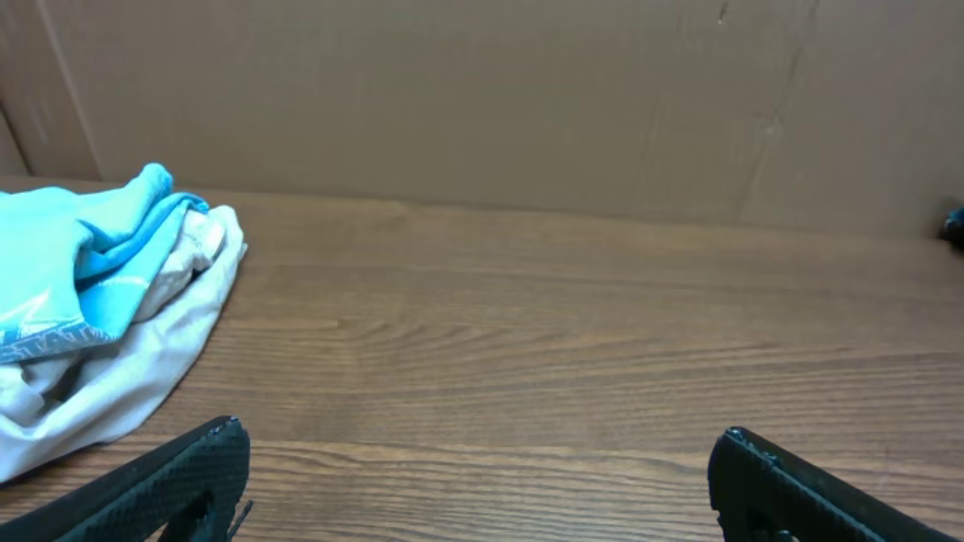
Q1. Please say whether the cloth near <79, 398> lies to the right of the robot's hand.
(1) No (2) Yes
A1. (1) No

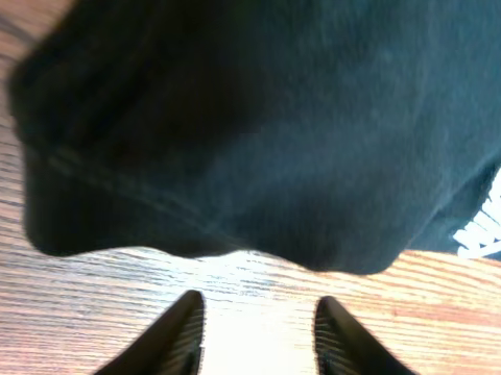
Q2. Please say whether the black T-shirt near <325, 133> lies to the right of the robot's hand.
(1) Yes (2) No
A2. (1) Yes

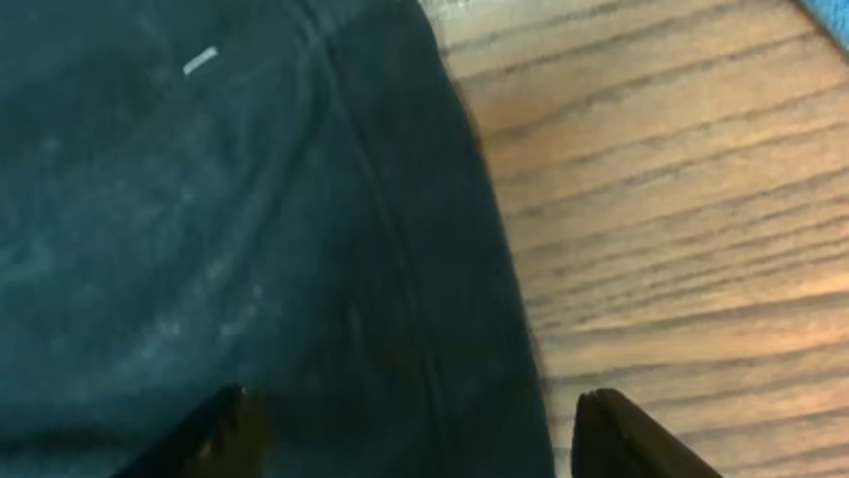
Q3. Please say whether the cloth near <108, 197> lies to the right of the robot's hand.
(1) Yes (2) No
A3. (2) No

